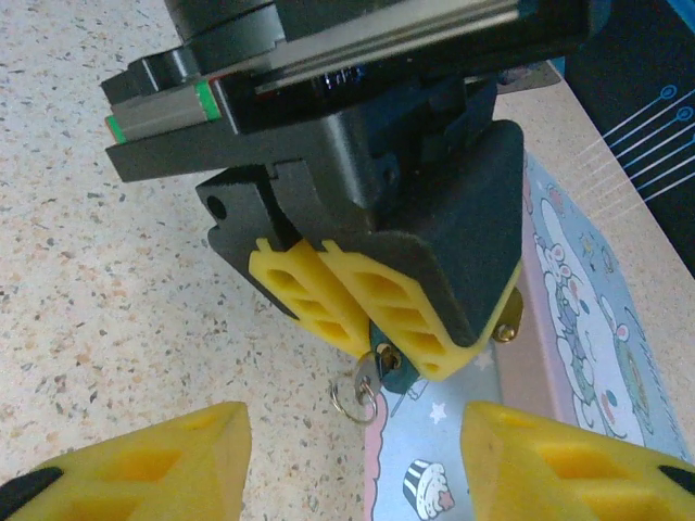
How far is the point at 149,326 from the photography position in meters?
0.163

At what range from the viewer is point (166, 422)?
7.9 cm

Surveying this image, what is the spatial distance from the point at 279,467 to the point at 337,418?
3.3cm

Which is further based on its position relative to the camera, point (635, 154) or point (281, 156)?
point (635, 154)

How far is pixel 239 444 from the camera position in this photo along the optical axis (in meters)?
0.086

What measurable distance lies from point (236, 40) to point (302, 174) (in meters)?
0.024

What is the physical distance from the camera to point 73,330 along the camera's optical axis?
0.488 ft

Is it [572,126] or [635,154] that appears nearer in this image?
[572,126]

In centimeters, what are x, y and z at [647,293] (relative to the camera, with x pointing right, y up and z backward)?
(30.4, -2.9, -42.8)

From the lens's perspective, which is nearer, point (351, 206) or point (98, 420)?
point (351, 206)

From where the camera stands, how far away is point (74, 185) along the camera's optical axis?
0.173 metres

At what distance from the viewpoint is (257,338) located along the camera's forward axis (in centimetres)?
18.4

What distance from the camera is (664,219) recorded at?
570mm

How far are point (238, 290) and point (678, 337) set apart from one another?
1.464 ft

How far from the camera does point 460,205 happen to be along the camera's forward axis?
3.07 inches

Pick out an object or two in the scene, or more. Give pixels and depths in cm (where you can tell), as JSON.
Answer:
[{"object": "key", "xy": [364, 377], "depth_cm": 11.7}, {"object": "thin wire ring", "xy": [355, 401]}, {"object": "padlock", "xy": [396, 368], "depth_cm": 11.6}]

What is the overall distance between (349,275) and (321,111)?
32mm

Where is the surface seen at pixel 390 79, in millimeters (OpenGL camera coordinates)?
(8, 34, -78)
